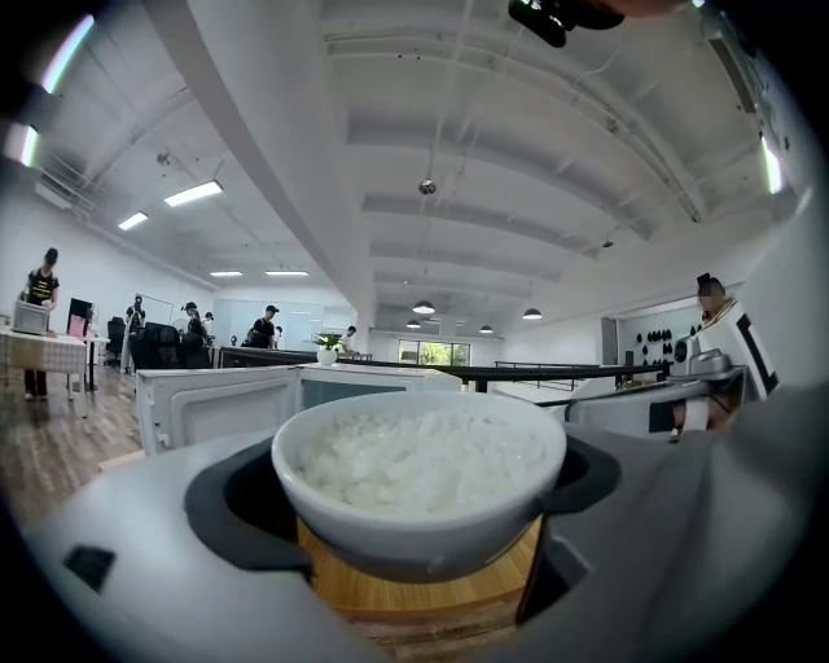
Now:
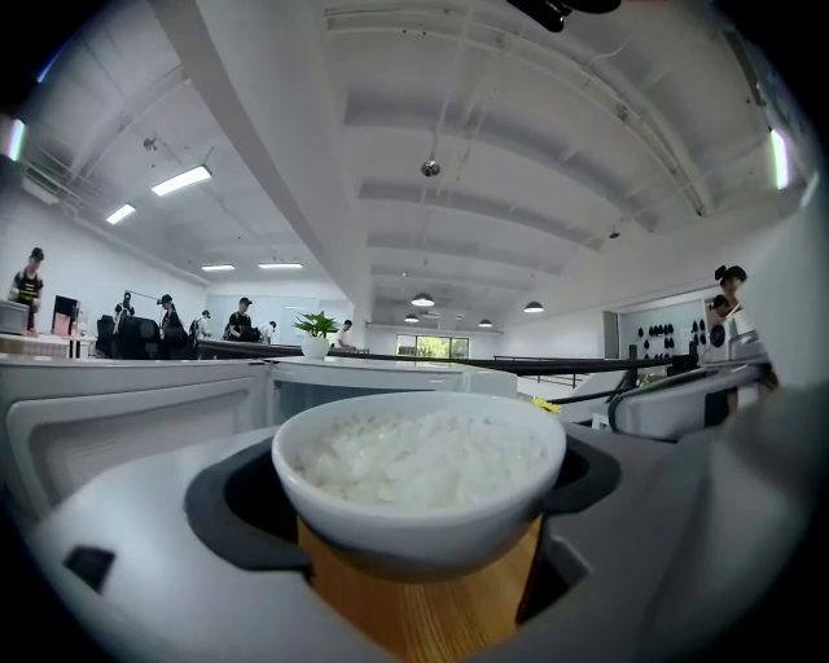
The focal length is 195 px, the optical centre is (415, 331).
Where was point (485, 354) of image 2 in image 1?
[486, 359]
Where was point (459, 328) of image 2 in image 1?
[460, 334]
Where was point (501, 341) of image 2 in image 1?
[502, 346]
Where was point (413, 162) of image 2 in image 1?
[411, 180]
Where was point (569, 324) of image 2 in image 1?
[567, 330]
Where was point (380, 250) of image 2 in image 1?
[382, 259]
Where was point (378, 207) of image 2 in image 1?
[381, 219]
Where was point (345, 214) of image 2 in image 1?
[348, 227]
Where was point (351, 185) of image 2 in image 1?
[355, 199]
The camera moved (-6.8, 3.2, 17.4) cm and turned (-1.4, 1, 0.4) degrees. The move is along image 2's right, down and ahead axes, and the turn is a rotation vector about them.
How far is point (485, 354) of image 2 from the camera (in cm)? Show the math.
In image 1: (486, 359)
Lens distortion: small
With the camera's turn undone = (486, 359) rotated by (1.4, -1, -0.4) degrees = (482, 354)
Parallax in x = 482 − 485 = -3 px, too small to triangulate
Estimated depth ≈ 608.3 cm
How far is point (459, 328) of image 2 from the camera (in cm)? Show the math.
In image 1: (460, 334)
Lens distortion: small
With the camera's turn undone = (460, 334) rotated by (1.4, -1, -0.4) degrees = (456, 329)
Parallax in x = 456 − 459 = -3 px, too small to triangulate
Estimated depth ≈ 618.6 cm
